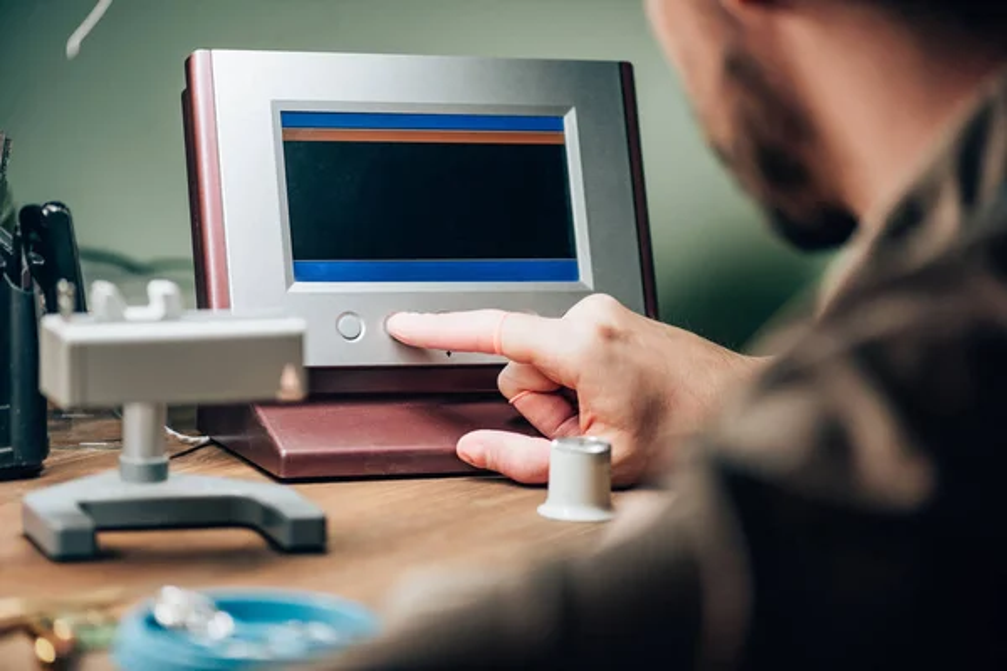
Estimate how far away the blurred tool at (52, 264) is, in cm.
119.3
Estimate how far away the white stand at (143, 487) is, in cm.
102.1
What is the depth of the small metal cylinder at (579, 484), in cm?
111.1
